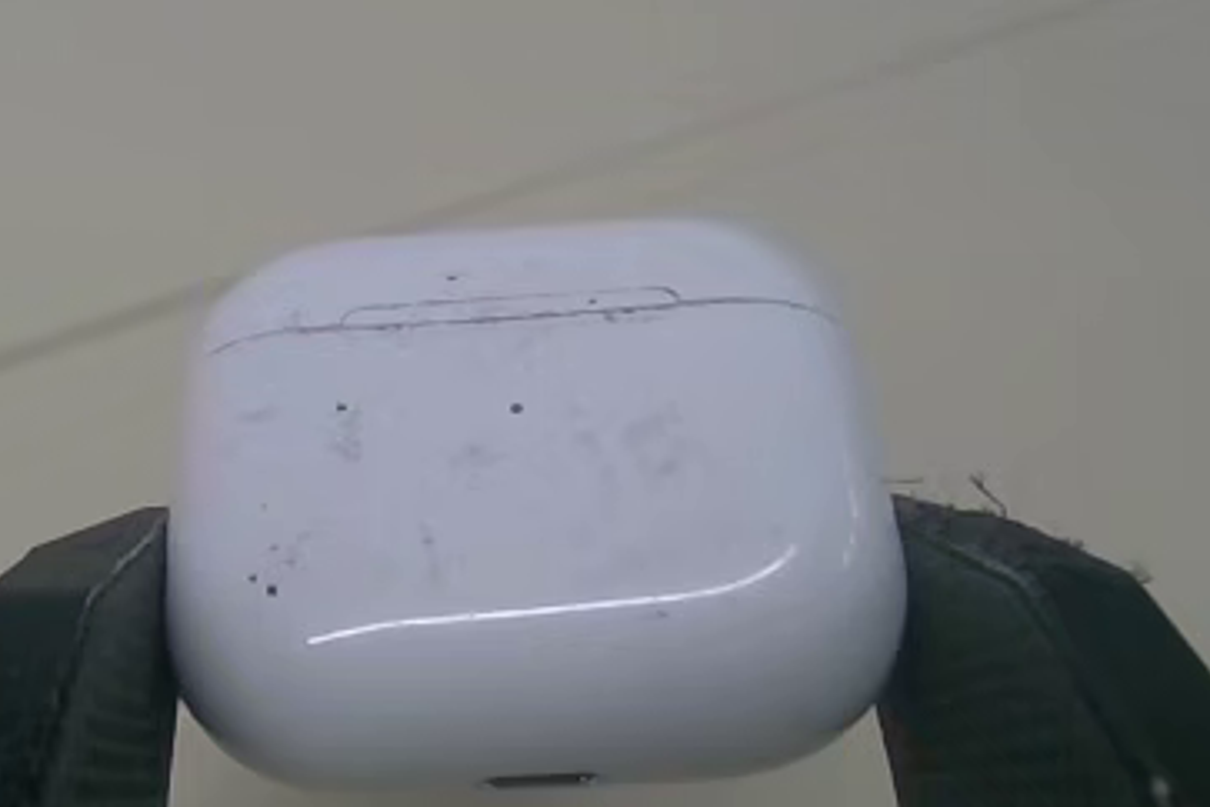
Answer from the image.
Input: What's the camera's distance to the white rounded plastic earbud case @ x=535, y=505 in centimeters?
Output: 8.5 centimetres.
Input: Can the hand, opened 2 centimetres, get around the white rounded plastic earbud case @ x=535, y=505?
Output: No.
